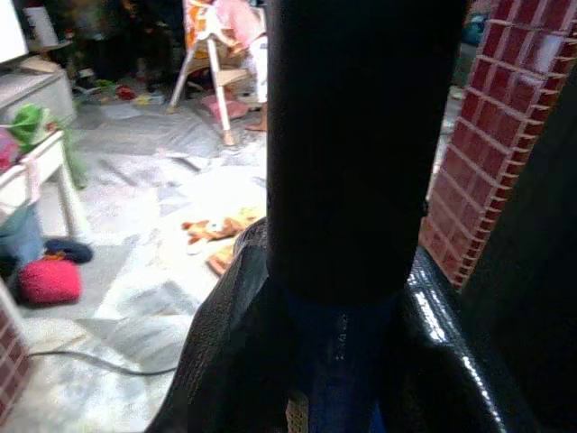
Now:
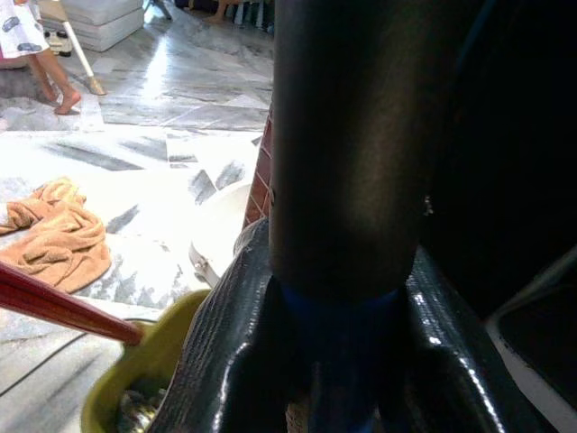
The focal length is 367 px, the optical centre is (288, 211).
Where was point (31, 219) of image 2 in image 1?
[234, 230]
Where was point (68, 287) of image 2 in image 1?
hidden
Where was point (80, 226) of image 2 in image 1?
hidden
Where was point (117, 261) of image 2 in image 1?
hidden
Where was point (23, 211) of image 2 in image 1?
[231, 223]
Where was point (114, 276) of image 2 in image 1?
hidden
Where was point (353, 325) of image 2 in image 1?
on the gripper
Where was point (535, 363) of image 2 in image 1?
out of view
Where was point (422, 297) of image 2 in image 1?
on the gripper
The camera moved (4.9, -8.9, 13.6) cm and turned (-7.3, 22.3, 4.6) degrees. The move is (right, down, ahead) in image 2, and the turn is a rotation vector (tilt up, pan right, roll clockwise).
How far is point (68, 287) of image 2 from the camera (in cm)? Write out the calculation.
Match in image 1: hidden, so can't triangulate
Depth by eye ~ 98.4 cm
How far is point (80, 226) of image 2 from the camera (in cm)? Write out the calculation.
Match in image 1: hidden, so can't triangulate
Depth by eye ~ 112.2 cm
